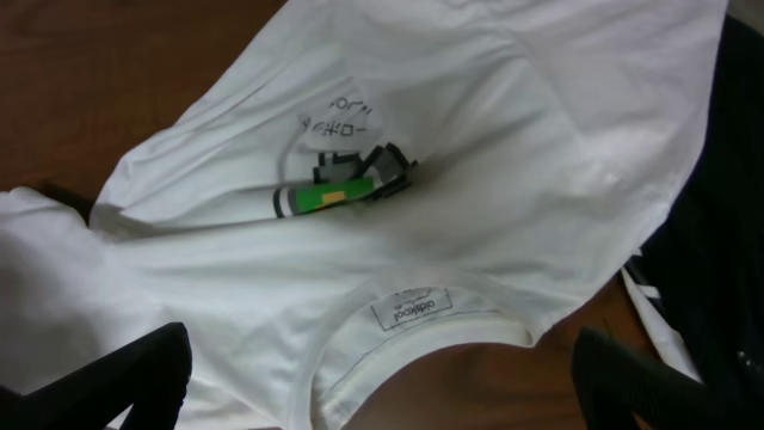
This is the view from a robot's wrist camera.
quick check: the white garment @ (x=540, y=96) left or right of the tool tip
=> right
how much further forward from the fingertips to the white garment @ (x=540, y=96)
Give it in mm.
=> about 256 millimetres
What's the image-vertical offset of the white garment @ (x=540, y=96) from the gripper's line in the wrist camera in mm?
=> 27 millimetres up
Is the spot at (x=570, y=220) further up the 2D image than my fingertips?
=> yes
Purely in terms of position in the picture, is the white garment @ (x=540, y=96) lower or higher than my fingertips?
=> higher
